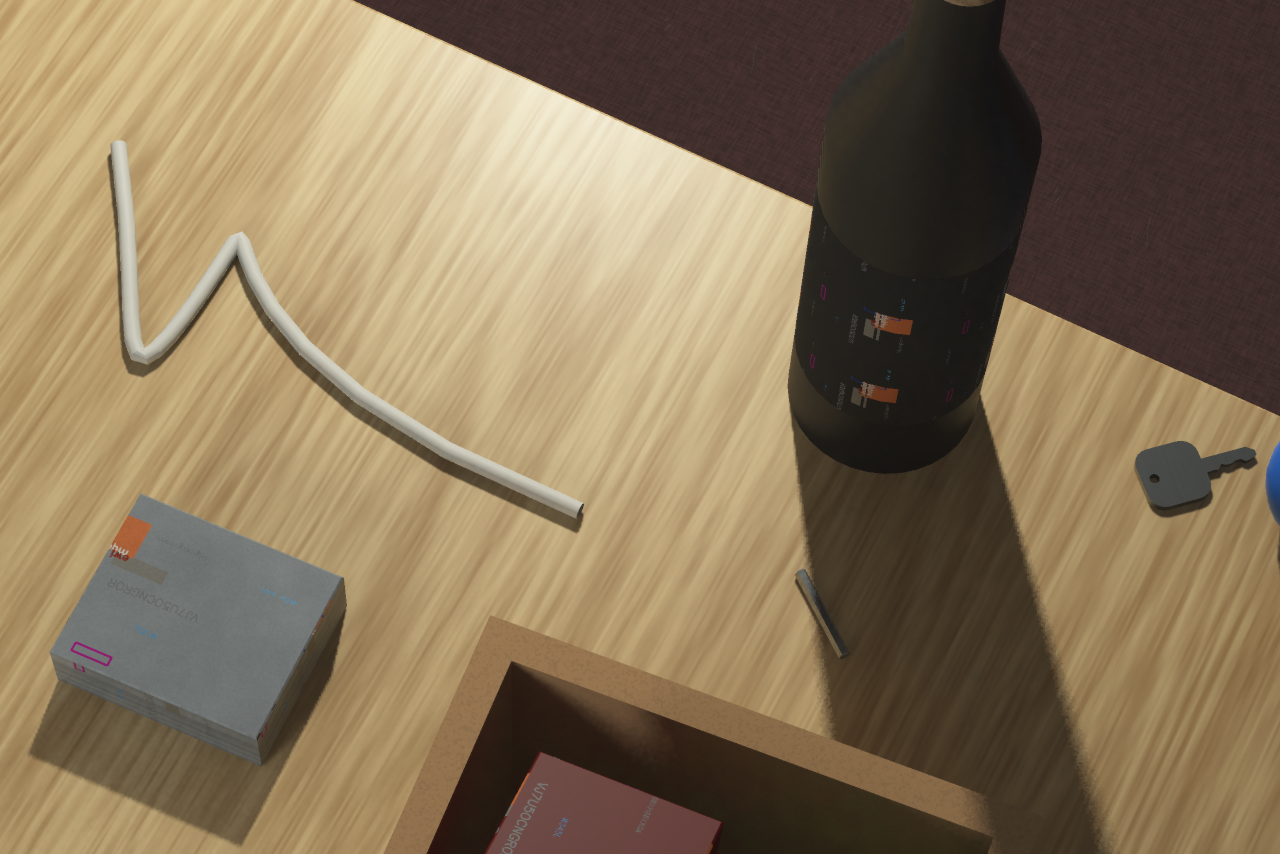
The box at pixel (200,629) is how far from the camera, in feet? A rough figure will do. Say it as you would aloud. Four feet
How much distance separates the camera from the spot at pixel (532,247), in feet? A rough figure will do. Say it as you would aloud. Four feet
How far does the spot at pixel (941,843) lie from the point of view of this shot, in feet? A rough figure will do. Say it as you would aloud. Four feet
